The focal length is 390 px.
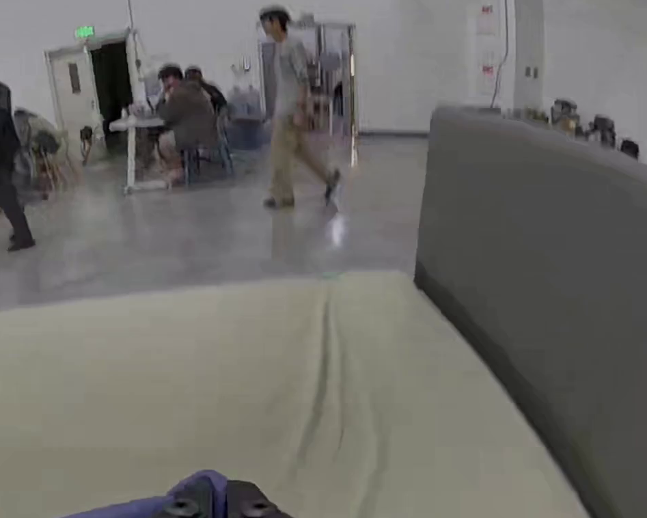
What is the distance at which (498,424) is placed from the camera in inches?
26.67

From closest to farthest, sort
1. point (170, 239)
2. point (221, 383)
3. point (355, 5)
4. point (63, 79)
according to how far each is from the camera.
point (221, 383)
point (170, 239)
point (63, 79)
point (355, 5)

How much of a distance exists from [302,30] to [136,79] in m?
2.900

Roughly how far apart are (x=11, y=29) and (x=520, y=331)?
7517 millimetres

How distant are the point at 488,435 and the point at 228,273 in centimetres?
189.4

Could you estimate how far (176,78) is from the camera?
11.023 ft

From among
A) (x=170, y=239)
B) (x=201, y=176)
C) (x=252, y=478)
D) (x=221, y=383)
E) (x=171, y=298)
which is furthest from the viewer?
(x=201, y=176)

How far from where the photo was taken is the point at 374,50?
656.8 cm

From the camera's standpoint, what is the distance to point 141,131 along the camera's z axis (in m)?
3.736

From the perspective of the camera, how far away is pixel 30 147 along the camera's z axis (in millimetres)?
3498

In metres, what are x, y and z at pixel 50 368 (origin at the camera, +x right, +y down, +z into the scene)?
(-0.611, 0.241, 0.701)

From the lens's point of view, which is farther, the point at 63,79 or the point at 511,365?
the point at 63,79

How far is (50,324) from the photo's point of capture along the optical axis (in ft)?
2.793

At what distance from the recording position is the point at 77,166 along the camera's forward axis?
5.344 m

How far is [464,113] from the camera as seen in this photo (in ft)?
2.875

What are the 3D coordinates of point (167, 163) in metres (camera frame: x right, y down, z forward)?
(-1.586, -1.045, 3.794)

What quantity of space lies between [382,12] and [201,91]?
4.572m

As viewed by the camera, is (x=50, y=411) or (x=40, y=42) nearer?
(x=50, y=411)

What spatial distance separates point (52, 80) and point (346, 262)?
5.898 meters

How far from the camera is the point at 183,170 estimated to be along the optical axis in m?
3.857

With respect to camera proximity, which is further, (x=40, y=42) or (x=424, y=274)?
(x=40, y=42)

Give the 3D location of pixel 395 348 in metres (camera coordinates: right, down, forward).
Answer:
(0.169, 0.197, 0.875)

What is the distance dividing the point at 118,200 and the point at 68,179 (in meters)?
1.838
